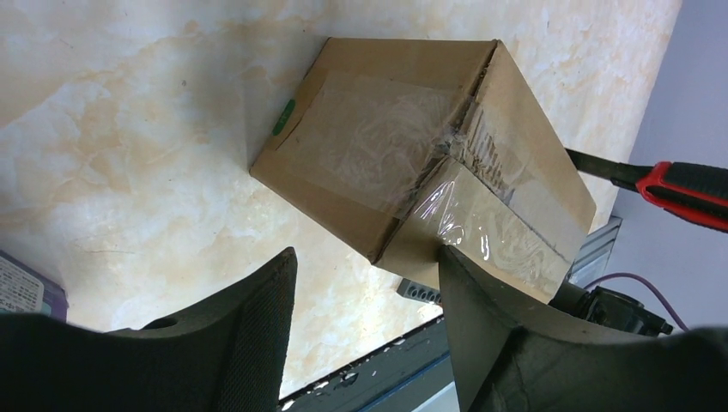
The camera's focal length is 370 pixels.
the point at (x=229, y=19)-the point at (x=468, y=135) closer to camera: The point at (x=468, y=135)
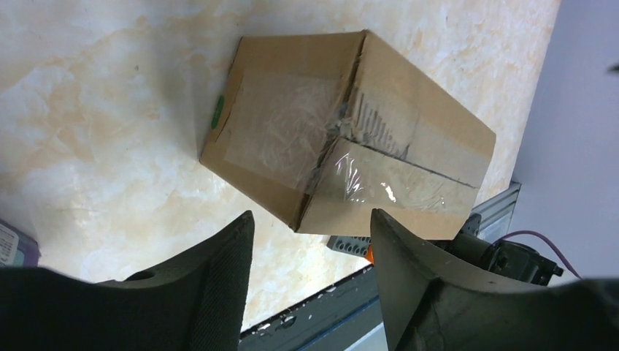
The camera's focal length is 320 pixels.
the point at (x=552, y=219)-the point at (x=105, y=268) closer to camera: The point at (x=105, y=268)
